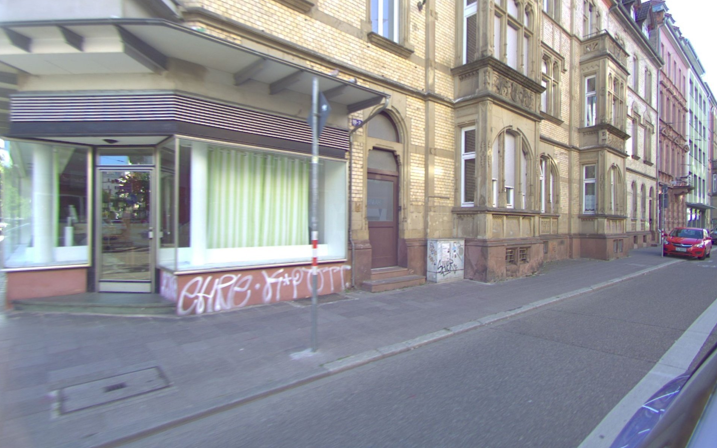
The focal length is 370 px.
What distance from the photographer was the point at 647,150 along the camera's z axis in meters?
24.6

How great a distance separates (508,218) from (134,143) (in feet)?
29.8

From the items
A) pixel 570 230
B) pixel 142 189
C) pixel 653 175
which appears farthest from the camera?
pixel 653 175

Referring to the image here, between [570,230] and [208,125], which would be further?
[570,230]

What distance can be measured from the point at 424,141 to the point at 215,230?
18.2 ft

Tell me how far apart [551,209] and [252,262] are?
12736mm

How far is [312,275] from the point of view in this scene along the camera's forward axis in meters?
7.19

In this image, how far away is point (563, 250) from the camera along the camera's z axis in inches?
598

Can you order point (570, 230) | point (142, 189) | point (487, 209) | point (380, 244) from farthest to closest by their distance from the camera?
1. point (570, 230)
2. point (142, 189)
3. point (487, 209)
4. point (380, 244)

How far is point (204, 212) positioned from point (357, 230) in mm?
3221

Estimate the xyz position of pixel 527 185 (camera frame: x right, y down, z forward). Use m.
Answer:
(5.13, -1.13, 11.46)

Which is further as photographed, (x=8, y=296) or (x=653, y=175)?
(x=653, y=175)

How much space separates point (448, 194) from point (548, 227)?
6866 mm

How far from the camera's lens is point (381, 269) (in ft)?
28.0

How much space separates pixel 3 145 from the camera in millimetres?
6088

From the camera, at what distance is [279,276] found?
22.0 feet

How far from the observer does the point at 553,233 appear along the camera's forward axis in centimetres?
1470

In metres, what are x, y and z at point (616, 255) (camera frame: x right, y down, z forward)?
(10.93, 1.29, 16.06)

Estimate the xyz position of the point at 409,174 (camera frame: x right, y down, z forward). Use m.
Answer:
(1.26, -1.16, 9.18)

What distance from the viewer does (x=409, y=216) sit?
9194 millimetres

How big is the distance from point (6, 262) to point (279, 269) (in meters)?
4.26

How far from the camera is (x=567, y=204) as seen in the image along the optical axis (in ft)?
51.7

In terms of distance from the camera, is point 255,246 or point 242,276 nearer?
point 242,276
